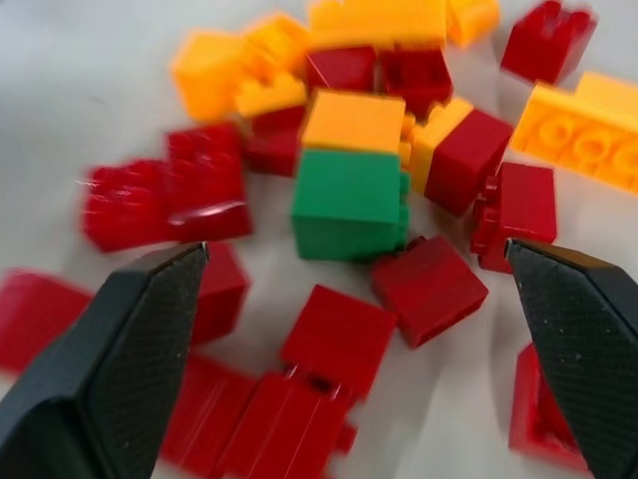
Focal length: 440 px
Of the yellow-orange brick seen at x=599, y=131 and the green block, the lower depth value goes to the green block.
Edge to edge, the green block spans 3.9 cm.
